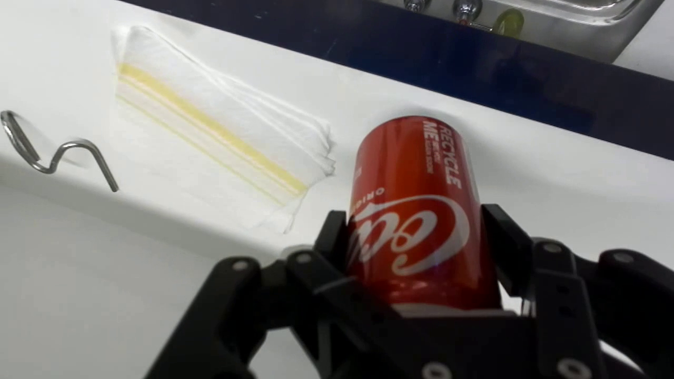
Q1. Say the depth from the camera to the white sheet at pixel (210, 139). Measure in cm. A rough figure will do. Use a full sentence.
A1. Looking through the camera, the white sheet at pixel (210, 139) is about 28 cm away.

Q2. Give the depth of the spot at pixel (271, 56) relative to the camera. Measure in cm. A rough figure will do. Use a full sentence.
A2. The z-distance from the camera to the spot at pixel (271, 56) is 21 cm.

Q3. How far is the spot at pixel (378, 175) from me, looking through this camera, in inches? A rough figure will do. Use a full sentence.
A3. In camera coordinates, the spot at pixel (378, 175) has a depth of 6 in.

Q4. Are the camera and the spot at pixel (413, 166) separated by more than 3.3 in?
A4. yes

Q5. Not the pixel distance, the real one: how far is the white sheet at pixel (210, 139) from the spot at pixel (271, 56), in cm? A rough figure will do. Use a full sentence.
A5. Measured point to point, the white sheet at pixel (210, 139) and the spot at pixel (271, 56) are 10 cm apart.

